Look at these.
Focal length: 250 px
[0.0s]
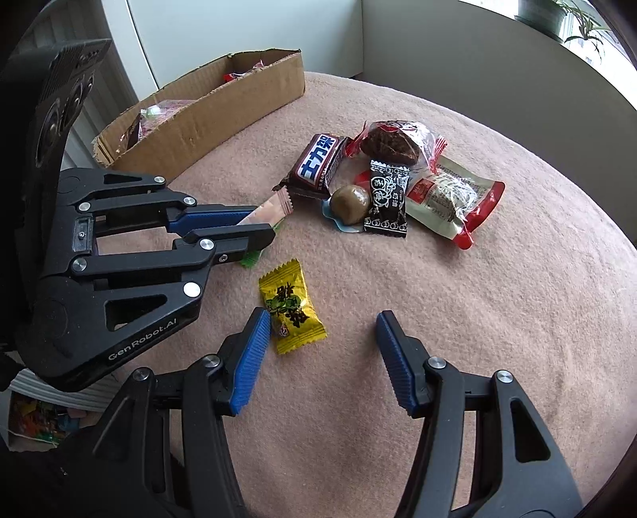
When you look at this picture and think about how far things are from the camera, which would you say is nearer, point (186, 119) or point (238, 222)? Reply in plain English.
I'd say point (238, 222).
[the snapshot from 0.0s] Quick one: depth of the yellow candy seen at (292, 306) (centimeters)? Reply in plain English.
I'd say 12 cm.
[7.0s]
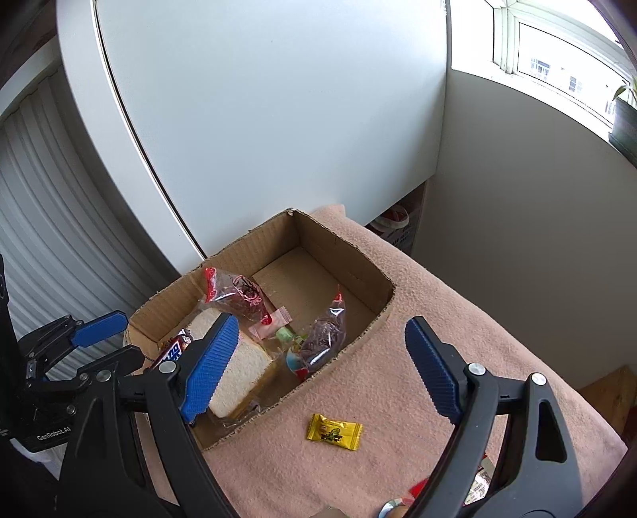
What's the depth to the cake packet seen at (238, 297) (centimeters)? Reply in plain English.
The cake packet seen at (238, 297) sits about 23 cm away.
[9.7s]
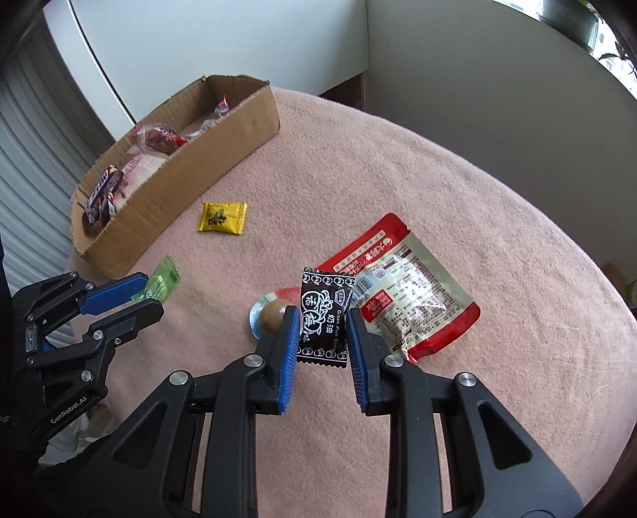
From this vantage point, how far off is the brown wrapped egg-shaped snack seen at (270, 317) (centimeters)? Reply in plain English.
Roughly 14 cm from the viewpoint.
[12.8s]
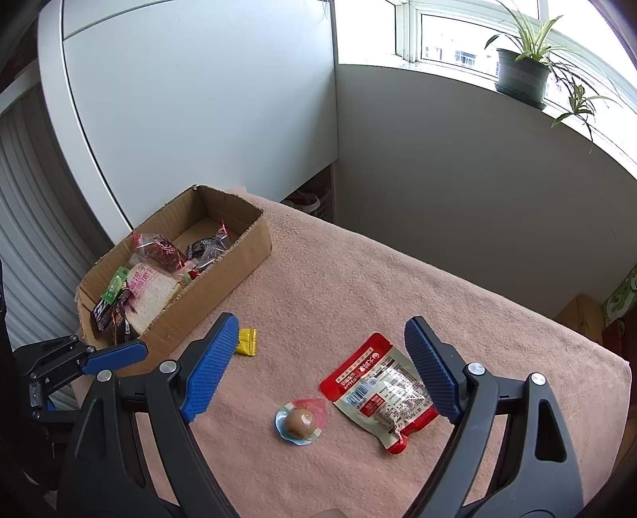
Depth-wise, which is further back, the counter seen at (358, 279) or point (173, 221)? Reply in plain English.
Point (173, 221) lies farther out.
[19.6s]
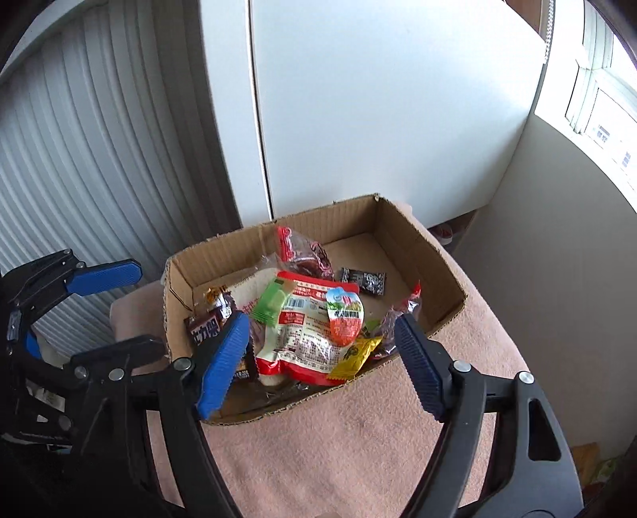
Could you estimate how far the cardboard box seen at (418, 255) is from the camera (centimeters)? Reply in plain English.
Estimated at 28 cm.
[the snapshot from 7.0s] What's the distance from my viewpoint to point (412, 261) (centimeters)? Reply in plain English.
I'd say 29 cm.
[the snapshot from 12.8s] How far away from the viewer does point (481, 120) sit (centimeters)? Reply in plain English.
I'd say 42 cm.
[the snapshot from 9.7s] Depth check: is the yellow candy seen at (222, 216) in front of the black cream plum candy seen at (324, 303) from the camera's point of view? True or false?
false
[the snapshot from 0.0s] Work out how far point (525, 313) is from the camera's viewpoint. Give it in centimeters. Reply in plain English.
I'd estimate 11 cm.
